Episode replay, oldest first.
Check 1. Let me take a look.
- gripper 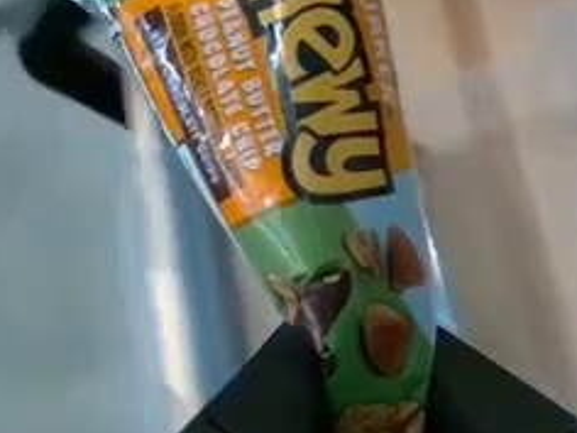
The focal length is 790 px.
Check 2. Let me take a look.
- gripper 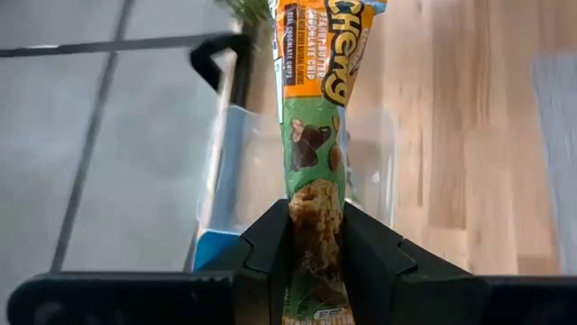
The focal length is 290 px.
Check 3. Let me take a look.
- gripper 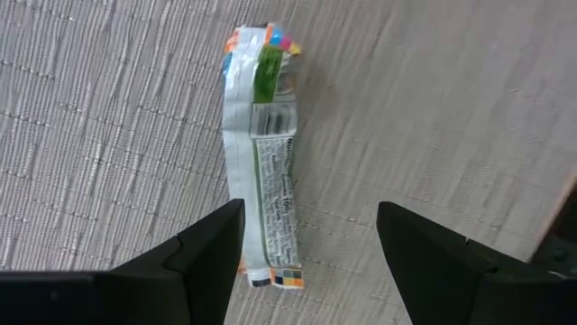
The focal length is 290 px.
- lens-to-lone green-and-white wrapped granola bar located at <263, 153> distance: 0.16 m
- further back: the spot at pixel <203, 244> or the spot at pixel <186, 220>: the spot at pixel <186, 220>
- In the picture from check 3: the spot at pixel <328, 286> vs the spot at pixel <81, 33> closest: the spot at pixel <81, 33>
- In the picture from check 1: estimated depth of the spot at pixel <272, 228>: 0.09 m
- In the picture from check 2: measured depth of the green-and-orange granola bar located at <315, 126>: 0.09 m
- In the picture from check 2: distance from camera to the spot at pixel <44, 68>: 1.81 m
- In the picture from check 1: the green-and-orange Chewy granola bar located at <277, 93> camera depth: 0.09 m
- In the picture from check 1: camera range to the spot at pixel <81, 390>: 1.39 m
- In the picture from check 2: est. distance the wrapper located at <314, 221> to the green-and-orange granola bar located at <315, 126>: 0.03 m
